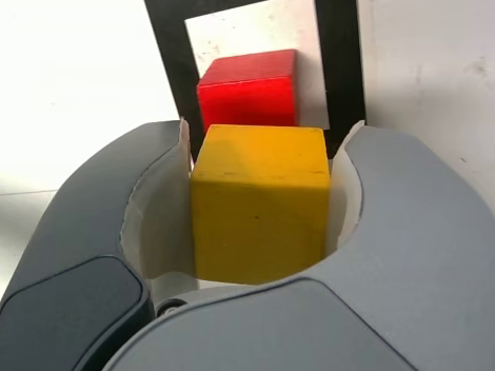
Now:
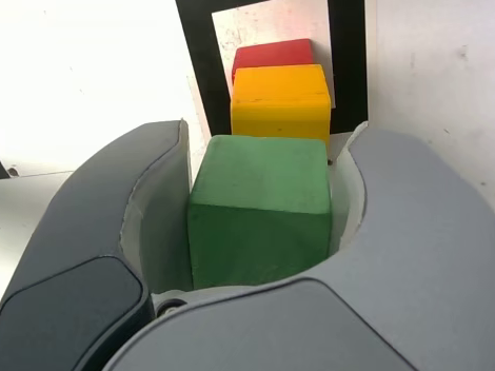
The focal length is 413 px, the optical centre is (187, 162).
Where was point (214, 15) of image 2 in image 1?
[188, 21]
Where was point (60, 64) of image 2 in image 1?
[30, 76]
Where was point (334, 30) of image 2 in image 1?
[323, 37]
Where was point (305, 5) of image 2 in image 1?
[289, 11]
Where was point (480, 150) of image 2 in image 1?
out of view
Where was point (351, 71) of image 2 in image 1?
[345, 86]
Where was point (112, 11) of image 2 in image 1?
[80, 17]
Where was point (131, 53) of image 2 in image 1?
[101, 64]
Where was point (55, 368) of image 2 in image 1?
on the gripper
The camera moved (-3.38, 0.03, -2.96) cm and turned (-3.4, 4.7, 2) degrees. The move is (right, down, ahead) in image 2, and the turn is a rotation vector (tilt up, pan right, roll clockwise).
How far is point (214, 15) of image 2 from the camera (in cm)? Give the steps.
Match in image 1: (188, 21)
Lens distortion: small
Without the rotation = (188, 21) rotated by (3.4, -4.7, -2) degrees = (148, -7)
Disparity in x = 148 - 214 = -66 px
Pixels from centre = 148 - 187 = -39 px
Depth = (focal length * move right - pixels from centre * move ahead) / disparity = (413 * (-3.38) - (-39) * (-2.96)) / (-66) = (-1395.94 - 115.44) / (-66) = -1511.38 / (-66) = 22.9 cm
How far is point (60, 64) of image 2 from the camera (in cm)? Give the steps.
Match in image 1: (30, 76)
Lens distortion: small
Without the rotation = (30, 76) rotated by (3.4, -4.7, -2) degrees = (-16, 53)
Disparity in x = -16 - 60 = -76 px
Pixels from centre = -16 - 187 = -203 px
Depth = (focal length * move right - pixels from centre * move ahead) / disparity = (413 * (-3.38) - (-203) * (-2.96)) / (-76) = (-1395.94 - 600.88) / (-76) = -1996.82 / (-76) = 26.3 cm
